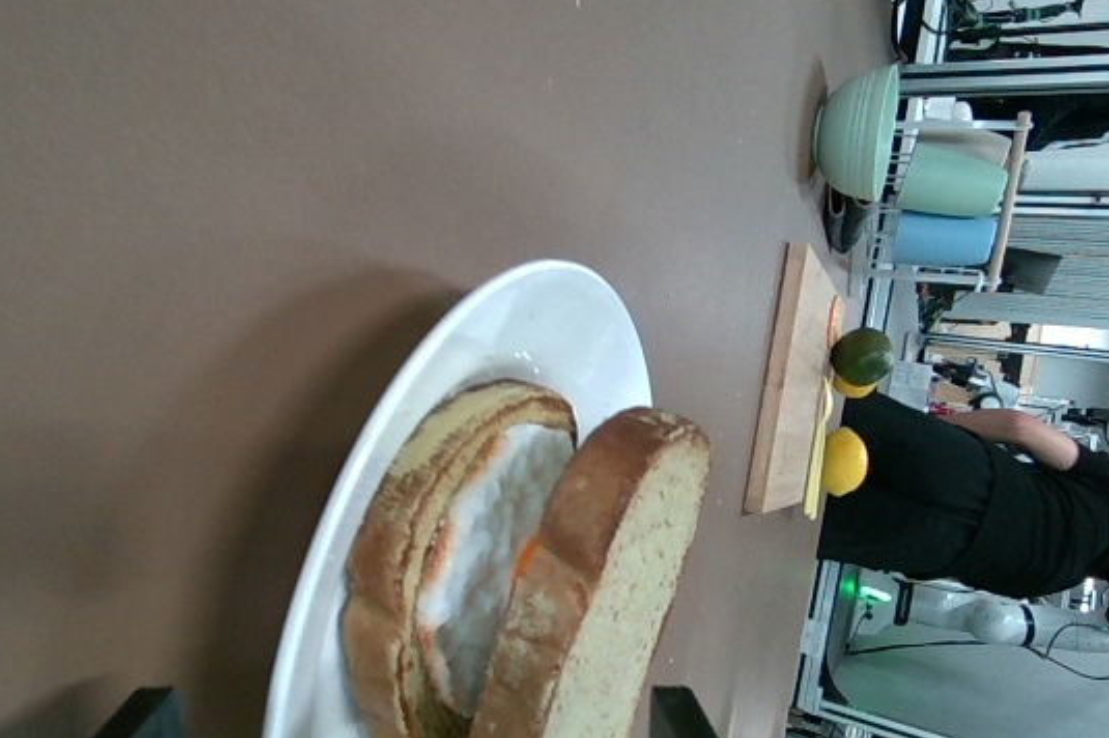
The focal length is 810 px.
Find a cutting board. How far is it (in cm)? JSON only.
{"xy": [799, 349], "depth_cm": 73.4}
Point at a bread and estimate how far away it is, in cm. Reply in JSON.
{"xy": [421, 734], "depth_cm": 20.8}
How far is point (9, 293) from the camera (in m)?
0.130
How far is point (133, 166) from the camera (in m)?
0.146
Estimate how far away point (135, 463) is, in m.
0.155
